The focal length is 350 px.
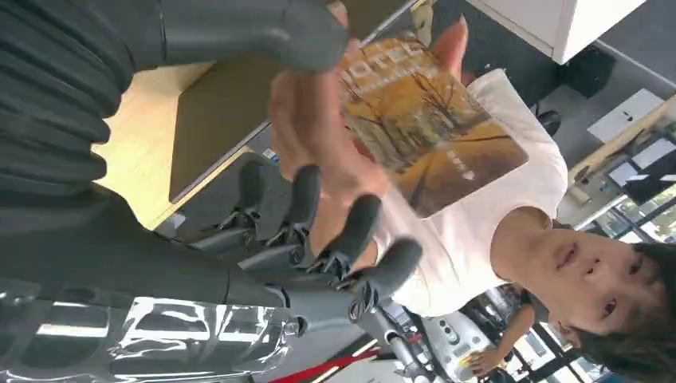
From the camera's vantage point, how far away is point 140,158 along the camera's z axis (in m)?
0.551

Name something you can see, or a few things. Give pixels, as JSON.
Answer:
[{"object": "autumn-tree picture card", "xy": [430, 120]}]

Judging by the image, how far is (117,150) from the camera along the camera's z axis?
51.9 centimetres

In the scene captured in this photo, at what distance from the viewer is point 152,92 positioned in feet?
1.568

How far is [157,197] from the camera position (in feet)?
2.076
